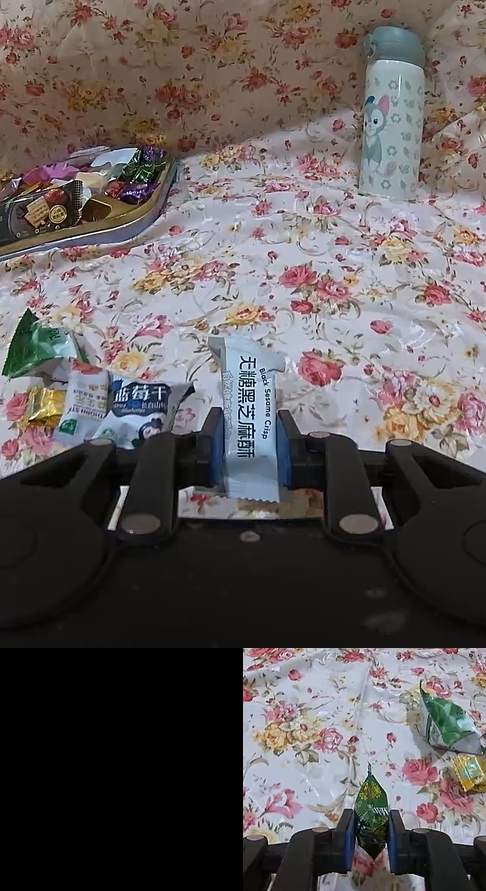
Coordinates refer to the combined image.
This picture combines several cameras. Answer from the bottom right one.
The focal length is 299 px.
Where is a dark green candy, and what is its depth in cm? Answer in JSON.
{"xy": [371, 807], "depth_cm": 14.0}
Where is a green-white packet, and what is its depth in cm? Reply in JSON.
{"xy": [445, 722], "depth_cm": 22.3}
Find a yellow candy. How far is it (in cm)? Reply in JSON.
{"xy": [477, 774], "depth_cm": 20.6}
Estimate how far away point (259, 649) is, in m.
0.290
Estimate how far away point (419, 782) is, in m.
0.223
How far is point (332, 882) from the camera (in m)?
0.171
